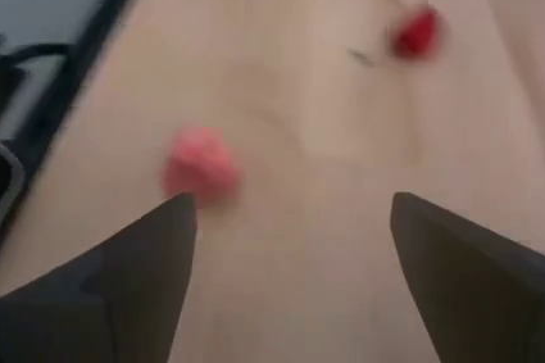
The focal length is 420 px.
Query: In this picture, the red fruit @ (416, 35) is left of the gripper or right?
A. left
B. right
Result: B
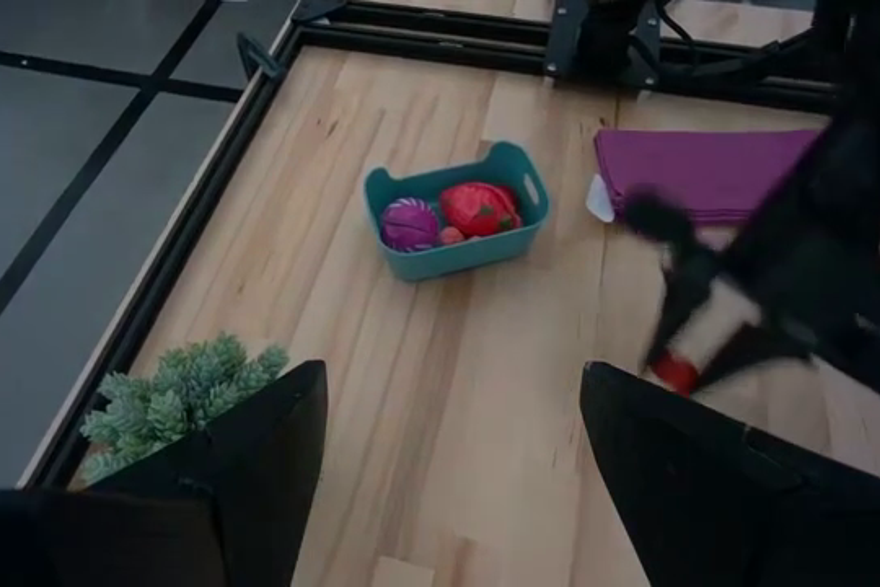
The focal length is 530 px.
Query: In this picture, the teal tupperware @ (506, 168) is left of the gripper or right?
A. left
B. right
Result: B
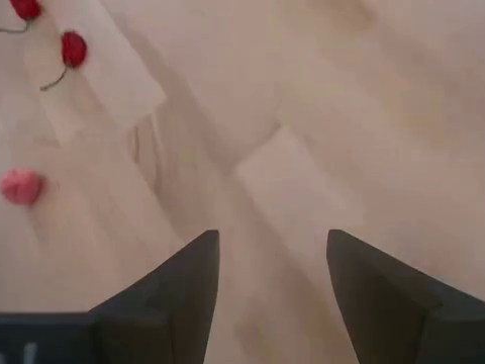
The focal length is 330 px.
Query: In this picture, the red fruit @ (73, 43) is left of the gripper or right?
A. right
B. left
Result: B
